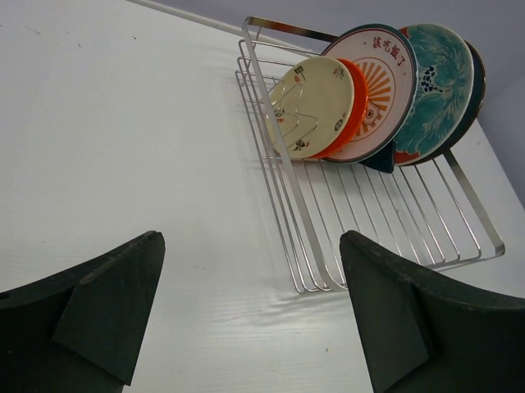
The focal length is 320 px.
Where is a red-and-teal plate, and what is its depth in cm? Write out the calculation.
Location: (435, 86)
Edge pixels: (432, 154), (438, 25)
Apparent span = √((438 - 432)² + (154 - 25)²) = 129 px
Actual span ≈ 18.1 cm
Distance = focal length × actual span / apparent span = 320 × 18.1 / 129 = 44.9 cm
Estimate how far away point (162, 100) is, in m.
0.467
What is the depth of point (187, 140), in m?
0.451
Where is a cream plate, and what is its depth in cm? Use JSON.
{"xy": [312, 107], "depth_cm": 46.1}
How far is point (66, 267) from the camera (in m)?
0.321
